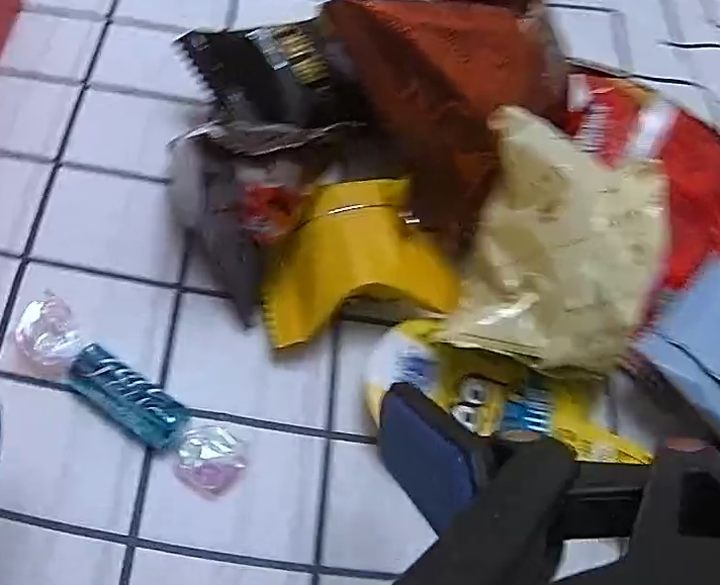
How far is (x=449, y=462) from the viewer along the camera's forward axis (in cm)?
11.5

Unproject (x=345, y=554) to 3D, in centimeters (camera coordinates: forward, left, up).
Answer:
(18.9, 0.2, -6.8)

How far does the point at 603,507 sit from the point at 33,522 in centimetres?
13.7

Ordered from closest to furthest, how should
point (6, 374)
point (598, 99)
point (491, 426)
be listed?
point (6, 374), point (491, 426), point (598, 99)

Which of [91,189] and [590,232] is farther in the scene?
[91,189]

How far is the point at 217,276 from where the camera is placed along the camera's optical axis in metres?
0.221

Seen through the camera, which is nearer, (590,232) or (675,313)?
(590,232)

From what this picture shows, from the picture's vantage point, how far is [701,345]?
21.7 centimetres

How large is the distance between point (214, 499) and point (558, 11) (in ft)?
0.923

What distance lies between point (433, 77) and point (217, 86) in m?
0.069

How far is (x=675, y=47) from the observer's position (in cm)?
35.9

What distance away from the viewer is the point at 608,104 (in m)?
0.256

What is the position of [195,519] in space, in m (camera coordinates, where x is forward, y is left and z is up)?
(0.183, 0.040, -0.058)

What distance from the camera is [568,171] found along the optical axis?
19.9 centimetres

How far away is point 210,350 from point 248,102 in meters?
0.079

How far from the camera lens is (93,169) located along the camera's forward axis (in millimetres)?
229

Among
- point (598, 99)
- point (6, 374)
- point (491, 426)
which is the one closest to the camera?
point (6, 374)

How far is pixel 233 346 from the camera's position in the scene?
0.692ft

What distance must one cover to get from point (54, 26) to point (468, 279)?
0.591ft

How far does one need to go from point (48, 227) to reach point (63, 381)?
0.168ft

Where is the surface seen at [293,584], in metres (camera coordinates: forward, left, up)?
(0.182, 0.014, -0.074)

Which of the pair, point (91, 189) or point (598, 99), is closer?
point (91, 189)

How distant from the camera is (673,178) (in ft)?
0.830
